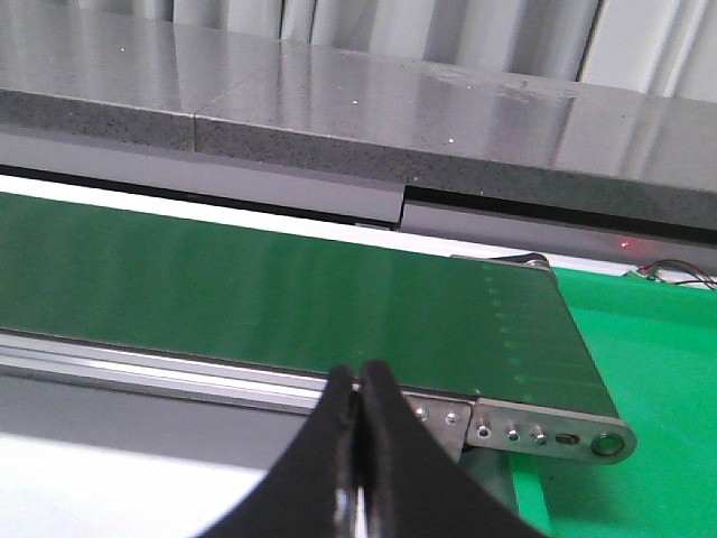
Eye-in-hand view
Please report the distance between the lens and the surface at x=346, y=38. (in centimetres)

109.8

In terms of distance from the camera, does the green conveyor belt near x=281, y=296 exceed the surface at x=480, y=271? Yes or no?

no

Is the gap between the camera and the surface at x=334, y=503 smaller than 4 cm? Yes or no?

no

Which is the more faraway one, the surface at x=134, y=196 or the surface at x=372, y=374?

surface at x=134, y=196

Does the surface at x=538, y=183 appear deeper in the image than the surface at x=586, y=450? Yes or no?

yes

